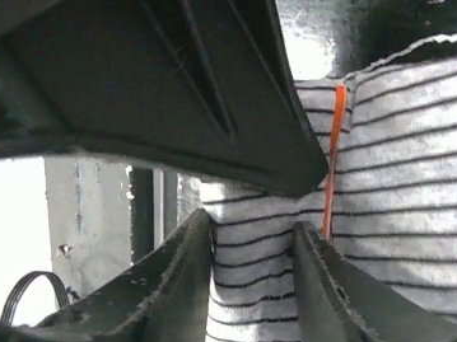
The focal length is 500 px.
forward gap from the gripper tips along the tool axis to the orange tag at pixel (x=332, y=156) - 1.9 centimeters.
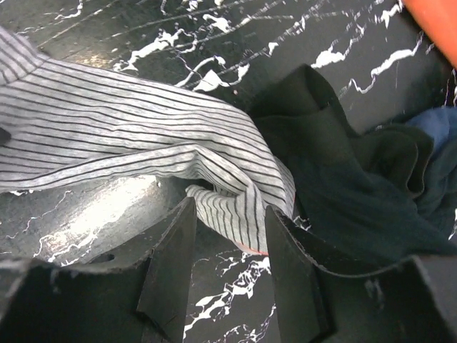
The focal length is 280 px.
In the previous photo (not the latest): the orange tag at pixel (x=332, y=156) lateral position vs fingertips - 2.6 centimeters right.
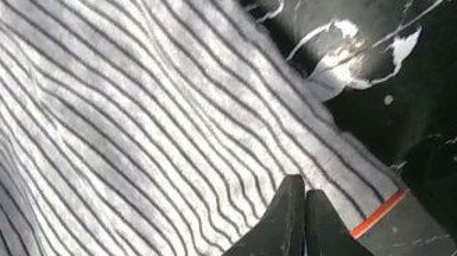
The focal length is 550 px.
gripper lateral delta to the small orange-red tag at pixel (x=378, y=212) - 2.3 centimeters right.
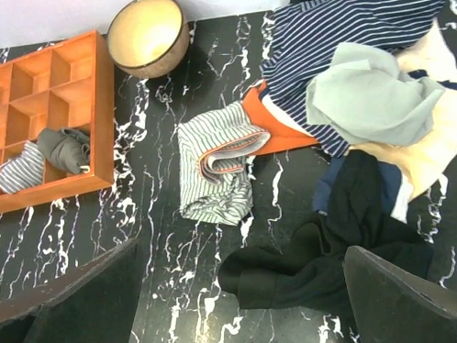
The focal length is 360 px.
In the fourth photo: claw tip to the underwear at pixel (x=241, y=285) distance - 24.0 centimeters.
